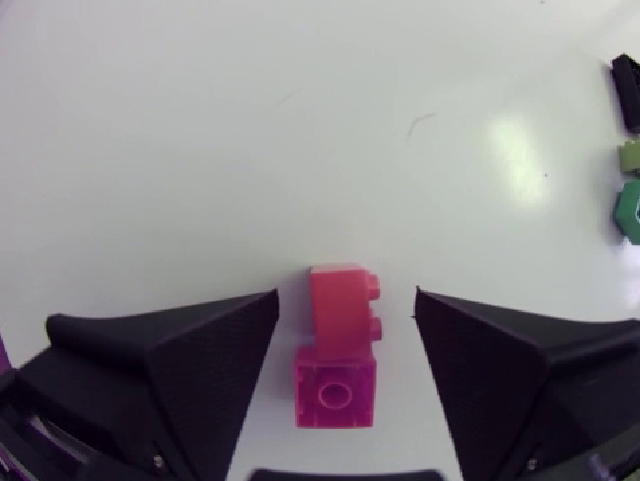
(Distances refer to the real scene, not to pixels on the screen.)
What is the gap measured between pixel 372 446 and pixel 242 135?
168 mm

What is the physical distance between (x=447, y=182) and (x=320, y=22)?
10.8cm

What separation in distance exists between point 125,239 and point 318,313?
0.105 metres

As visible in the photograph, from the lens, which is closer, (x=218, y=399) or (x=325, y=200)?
(x=218, y=399)

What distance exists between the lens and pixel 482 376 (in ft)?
0.224

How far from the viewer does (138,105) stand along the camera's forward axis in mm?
133

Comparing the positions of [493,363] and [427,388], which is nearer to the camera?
[493,363]

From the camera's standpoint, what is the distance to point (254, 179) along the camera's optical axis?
0.434 feet

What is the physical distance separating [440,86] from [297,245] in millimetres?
106

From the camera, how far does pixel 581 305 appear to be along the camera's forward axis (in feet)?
0.428

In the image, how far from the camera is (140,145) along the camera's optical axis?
0.133 m

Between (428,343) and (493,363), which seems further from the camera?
(428,343)

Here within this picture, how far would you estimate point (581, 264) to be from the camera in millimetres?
131

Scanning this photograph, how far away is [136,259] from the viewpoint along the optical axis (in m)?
0.132

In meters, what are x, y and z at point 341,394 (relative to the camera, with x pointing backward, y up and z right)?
(-0.112, -0.062, 0.008)

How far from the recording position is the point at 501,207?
131 mm

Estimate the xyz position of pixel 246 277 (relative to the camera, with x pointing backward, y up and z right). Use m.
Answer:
(-0.132, -0.017, -0.033)

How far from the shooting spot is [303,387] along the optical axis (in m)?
0.112

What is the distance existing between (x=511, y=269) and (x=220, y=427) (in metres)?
0.144

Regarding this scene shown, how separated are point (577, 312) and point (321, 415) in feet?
0.512

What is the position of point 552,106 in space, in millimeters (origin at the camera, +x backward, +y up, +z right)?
(-132, 79, 140)

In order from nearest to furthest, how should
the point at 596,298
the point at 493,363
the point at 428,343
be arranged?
the point at 493,363
the point at 428,343
the point at 596,298

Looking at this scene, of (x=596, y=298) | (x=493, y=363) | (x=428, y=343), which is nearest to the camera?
(x=493, y=363)
